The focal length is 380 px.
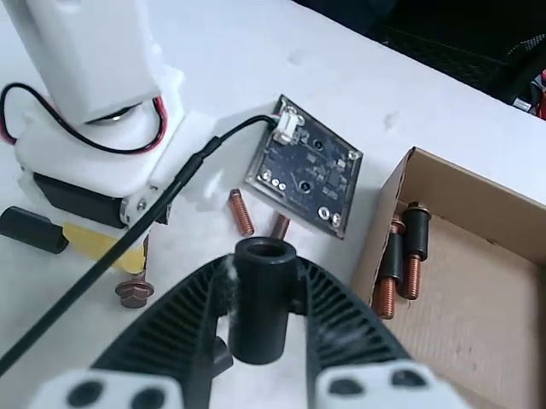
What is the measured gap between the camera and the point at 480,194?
0.280m

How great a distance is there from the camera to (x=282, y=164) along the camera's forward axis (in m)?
0.159

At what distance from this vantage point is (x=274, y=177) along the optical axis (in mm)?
154

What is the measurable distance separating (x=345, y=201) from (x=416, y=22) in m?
0.534

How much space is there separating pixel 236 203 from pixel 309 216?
0.118 metres

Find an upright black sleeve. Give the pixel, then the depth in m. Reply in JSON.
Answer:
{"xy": [263, 298], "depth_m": 0.118}

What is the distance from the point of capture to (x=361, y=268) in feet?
0.821

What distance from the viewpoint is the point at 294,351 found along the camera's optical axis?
0.228m

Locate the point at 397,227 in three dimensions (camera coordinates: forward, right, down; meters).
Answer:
(0.276, 0.083, 0.016)

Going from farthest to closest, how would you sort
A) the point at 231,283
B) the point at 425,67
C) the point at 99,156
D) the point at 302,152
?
the point at 425,67 → the point at 302,152 → the point at 99,156 → the point at 231,283

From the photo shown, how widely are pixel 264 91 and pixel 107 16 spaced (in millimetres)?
247

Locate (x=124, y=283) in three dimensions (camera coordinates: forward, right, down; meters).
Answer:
(0.218, -0.088, 0.044)

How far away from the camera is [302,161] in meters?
0.165

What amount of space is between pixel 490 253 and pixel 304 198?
0.214 metres

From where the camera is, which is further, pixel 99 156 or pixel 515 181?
pixel 515 181

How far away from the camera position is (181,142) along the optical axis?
16.0cm

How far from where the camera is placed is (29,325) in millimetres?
206

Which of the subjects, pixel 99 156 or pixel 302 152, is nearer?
pixel 99 156
